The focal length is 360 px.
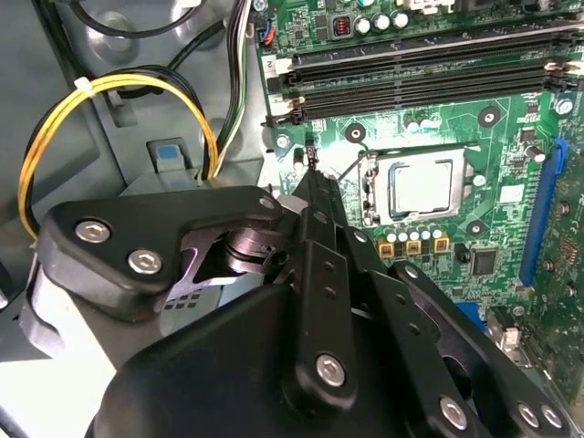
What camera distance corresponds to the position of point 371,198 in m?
0.230

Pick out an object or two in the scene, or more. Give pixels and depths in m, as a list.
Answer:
- cpu [422, 187]: 0.222 m

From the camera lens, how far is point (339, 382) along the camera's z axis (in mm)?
63

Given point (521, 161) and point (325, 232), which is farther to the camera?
point (521, 161)

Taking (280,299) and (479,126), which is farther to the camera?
(479,126)

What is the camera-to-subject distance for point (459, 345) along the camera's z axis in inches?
3.88

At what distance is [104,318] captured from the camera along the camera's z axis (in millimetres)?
69

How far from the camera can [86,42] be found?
206 mm

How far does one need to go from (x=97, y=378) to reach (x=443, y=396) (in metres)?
0.065

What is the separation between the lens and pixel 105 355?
0.063m

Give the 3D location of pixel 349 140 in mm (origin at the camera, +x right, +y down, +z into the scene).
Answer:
(34, -46, 215)

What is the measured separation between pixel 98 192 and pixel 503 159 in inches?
9.89

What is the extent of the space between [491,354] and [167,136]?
0.210 m

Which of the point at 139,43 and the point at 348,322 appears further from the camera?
the point at 139,43

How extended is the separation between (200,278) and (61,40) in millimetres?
183

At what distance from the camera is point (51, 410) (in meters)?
0.125

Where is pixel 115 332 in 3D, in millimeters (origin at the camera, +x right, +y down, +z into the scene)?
(-33, 22, 67)

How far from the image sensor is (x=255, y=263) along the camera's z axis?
11.4 cm
